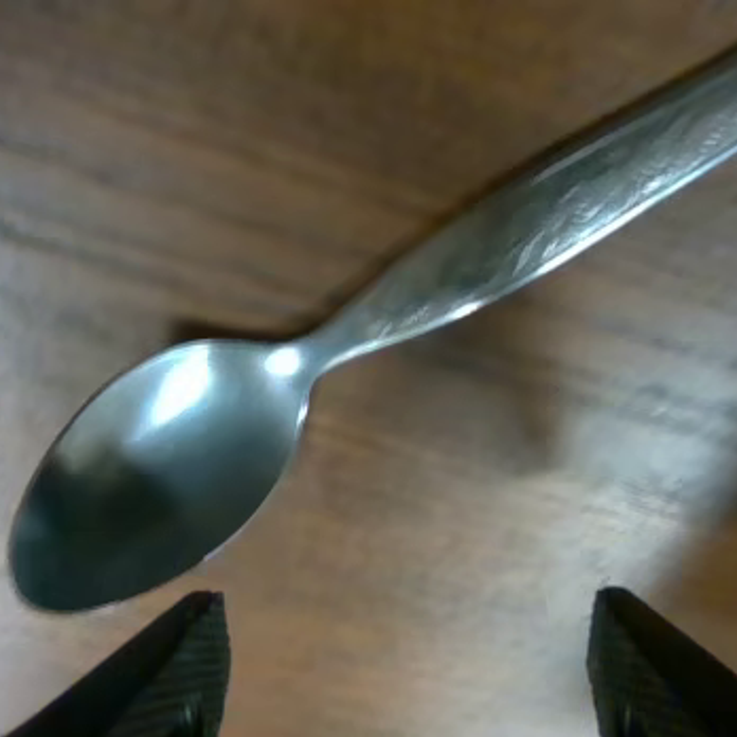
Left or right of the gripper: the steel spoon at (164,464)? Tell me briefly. Hmm, left.
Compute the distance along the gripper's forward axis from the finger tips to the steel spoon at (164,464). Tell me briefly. 1.3 centimeters forward.
